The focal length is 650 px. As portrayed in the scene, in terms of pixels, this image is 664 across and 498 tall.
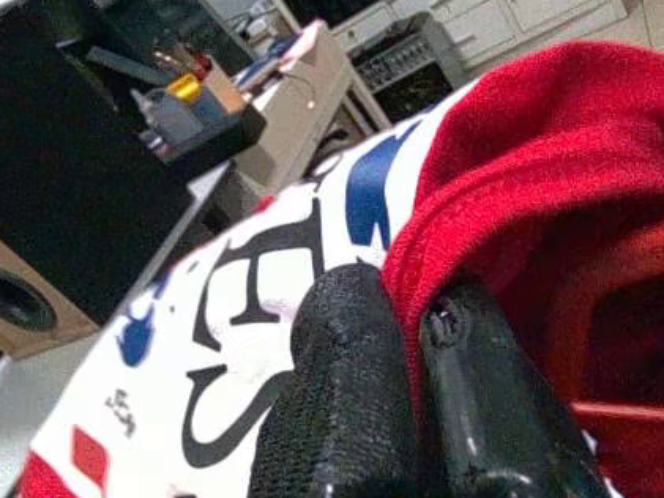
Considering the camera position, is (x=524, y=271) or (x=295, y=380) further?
(x=524, y=271)

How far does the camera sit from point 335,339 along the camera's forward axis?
7.1cm

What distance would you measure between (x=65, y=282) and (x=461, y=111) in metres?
0.773

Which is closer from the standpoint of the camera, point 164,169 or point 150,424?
point 150,424

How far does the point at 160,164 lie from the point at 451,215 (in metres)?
0.904

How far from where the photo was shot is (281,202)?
14.8 cm

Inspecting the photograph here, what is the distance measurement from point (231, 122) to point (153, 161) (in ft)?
0.450

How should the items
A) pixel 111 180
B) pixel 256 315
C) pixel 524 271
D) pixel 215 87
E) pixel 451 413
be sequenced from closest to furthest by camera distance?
pixel 451 413
pixel 524 271
pixel 256 315
pixel 111 180
pixel 215 87

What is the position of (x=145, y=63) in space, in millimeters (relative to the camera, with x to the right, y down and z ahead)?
(-322, -320, 1113)

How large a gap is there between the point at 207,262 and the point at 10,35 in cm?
80.3

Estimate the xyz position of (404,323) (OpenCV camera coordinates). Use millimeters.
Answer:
(9, 10, 81)

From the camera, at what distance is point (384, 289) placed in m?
0.087

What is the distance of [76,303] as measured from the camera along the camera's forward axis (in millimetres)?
793

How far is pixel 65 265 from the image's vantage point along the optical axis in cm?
79.4

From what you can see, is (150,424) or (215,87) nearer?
(150,424)

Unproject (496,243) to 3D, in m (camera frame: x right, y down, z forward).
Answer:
(0.023, -0.001, 0.090)

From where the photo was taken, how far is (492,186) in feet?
0.289

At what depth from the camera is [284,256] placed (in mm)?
136

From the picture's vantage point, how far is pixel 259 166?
1.073 metres

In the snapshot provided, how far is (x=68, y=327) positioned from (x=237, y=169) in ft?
1.182

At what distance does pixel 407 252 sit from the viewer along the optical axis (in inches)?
3.42

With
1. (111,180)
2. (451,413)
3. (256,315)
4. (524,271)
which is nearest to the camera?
(451,413)
